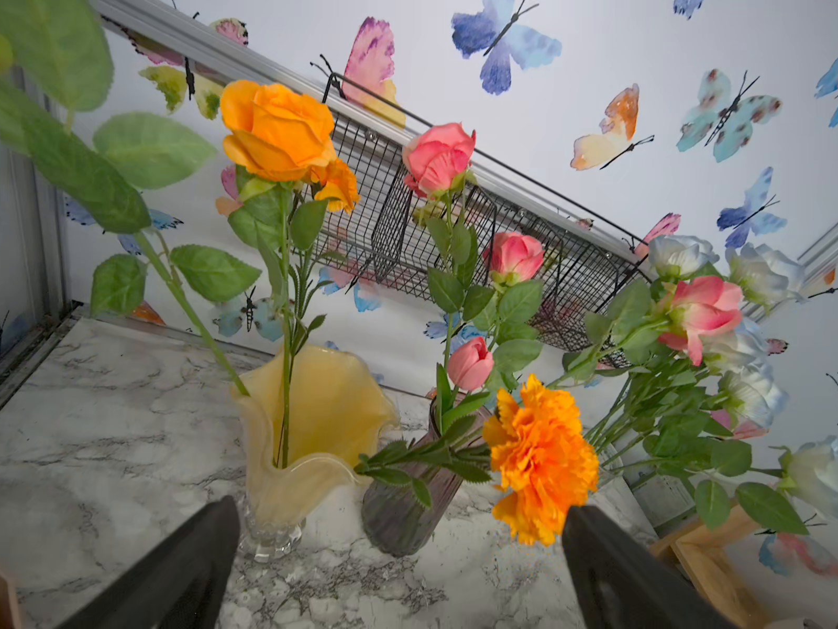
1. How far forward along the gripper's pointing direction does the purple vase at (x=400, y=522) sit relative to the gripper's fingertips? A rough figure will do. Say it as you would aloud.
Twenty-two centimetres.
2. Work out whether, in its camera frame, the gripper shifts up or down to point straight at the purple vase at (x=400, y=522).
Down.
